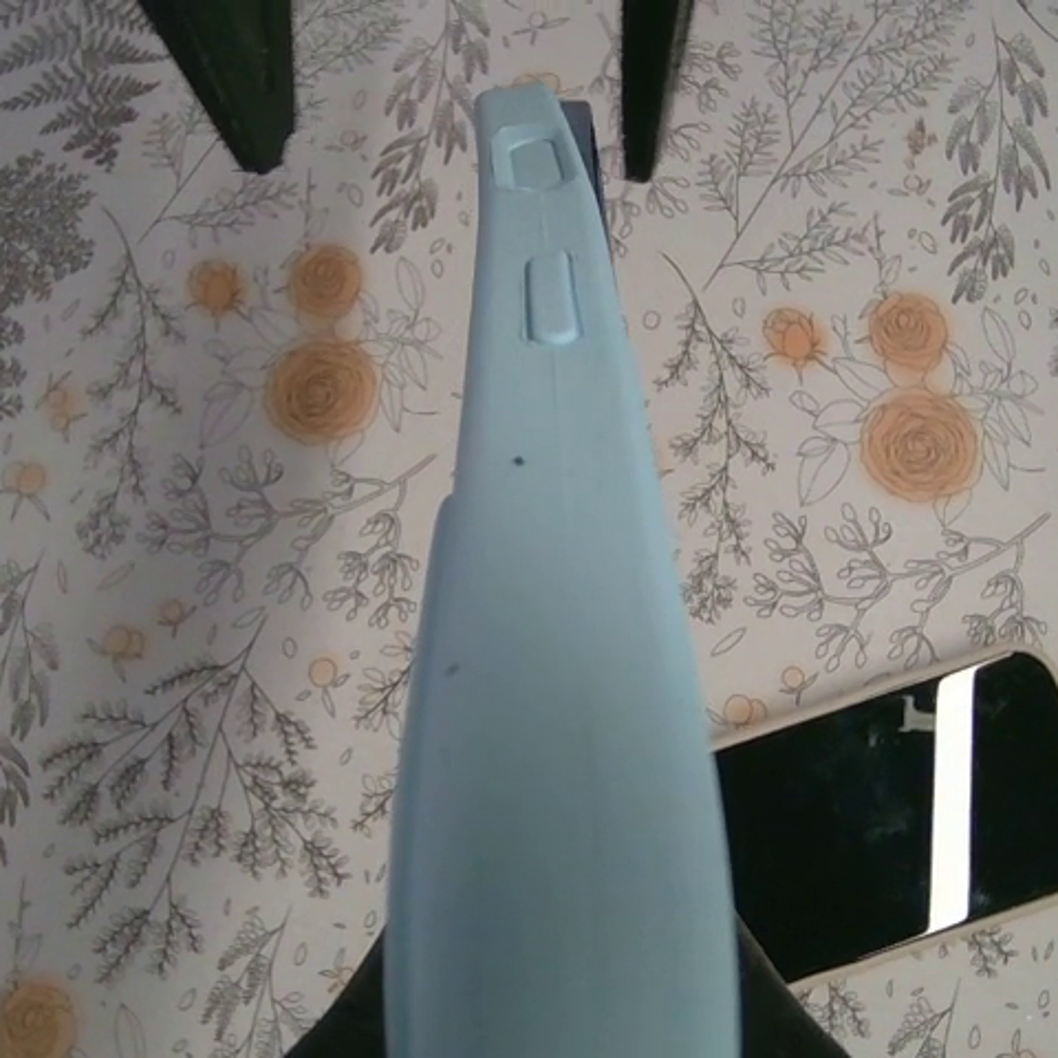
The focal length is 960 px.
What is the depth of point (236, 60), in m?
0.165
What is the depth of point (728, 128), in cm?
34.3
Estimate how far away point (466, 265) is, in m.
0.336
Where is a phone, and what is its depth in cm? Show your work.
Location: (920, 814)
Endpoints: (869, 691), (951, 931)
Apparent span = √((951 - 869)² + (931 - 691)²) = 254 px
True span ≈ 7.2 cm
Depth = focal length × true span / apparent span = 960 × 7.2 / 254 = 27.2 cm
